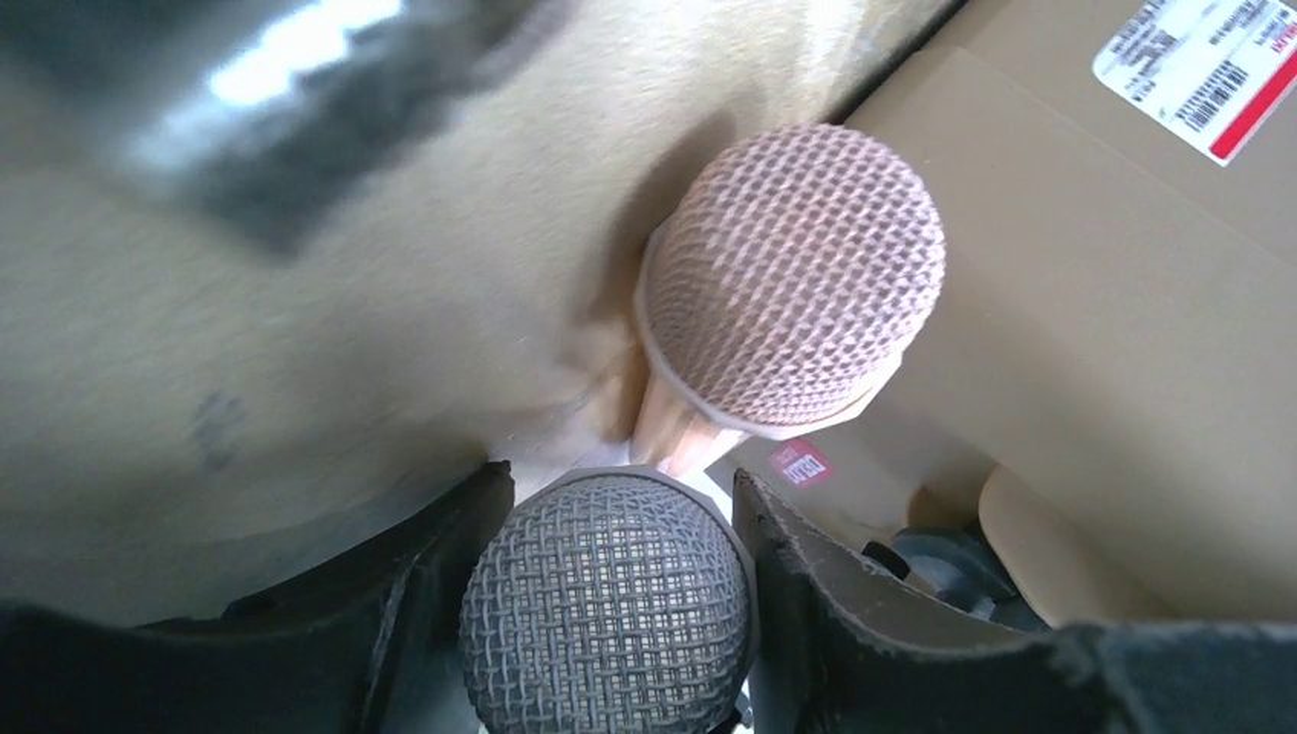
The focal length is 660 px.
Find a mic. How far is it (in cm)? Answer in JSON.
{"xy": [794, 260], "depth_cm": 9.4}
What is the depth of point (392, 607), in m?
0.074
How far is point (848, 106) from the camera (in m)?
0.172
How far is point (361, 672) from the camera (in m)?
0.064
